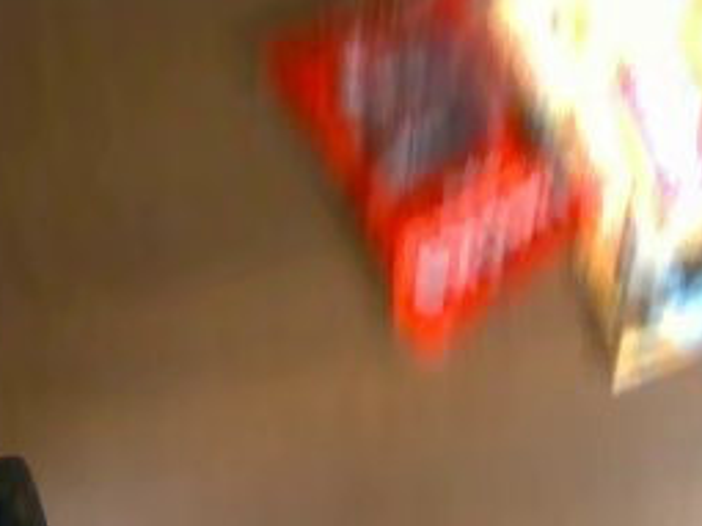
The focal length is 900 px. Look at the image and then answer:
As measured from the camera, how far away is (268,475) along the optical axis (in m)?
0.470

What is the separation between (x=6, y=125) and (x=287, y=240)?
0.499 feet

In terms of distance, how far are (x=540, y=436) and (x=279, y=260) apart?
162mm

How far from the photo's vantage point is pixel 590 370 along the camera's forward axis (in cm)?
46.2

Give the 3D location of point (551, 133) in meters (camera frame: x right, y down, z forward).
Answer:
(0.100, -0.064, 0.433)

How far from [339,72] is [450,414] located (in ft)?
0.600

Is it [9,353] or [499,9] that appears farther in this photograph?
[9,353]

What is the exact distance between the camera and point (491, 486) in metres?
0.465

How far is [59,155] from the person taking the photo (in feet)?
1.557

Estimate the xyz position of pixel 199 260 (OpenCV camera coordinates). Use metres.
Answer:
(-0.074, -0.002, 0.471)

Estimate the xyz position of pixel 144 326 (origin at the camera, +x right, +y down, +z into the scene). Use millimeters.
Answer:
(-101, 31, 473)

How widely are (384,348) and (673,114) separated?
0.188m

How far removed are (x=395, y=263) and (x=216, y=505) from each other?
0.150m

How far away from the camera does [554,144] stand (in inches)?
17.08

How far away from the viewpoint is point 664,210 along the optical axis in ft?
1.401

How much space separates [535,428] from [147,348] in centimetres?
20.1

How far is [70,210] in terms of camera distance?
1.556 feet

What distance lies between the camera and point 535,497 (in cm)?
46.3

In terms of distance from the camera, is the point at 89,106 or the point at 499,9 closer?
the point at 499,9

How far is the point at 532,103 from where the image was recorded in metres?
0.434

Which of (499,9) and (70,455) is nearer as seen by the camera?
(499,9)
